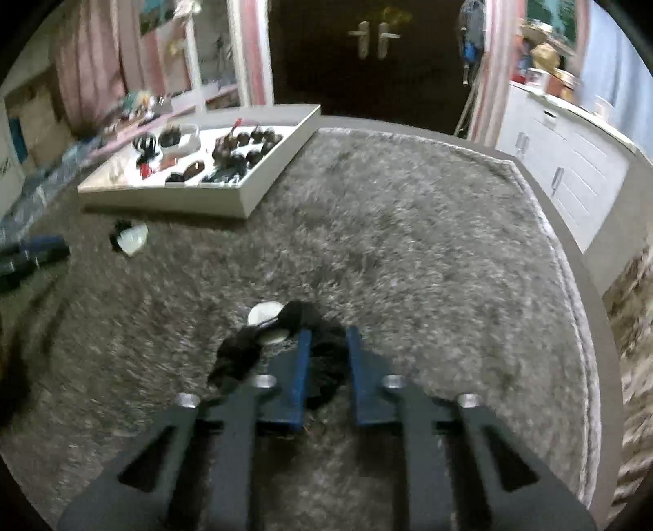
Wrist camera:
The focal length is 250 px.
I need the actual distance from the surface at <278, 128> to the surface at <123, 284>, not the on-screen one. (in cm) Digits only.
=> 30.7
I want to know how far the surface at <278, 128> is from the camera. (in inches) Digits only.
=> 13.3
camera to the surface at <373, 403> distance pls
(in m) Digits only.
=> 0.071
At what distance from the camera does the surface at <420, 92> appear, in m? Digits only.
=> 1.304
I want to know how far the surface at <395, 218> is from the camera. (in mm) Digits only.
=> 195
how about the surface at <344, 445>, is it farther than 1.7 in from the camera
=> yes
